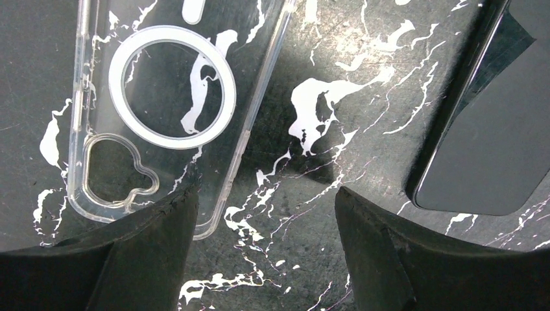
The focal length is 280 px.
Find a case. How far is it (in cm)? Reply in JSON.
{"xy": [176, 56], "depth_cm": 12.1}
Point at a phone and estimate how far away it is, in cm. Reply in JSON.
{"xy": [482, 166], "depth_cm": 14.9}
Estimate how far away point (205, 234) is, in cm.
16.9
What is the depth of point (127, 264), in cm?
7.7
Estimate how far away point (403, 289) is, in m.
0.075
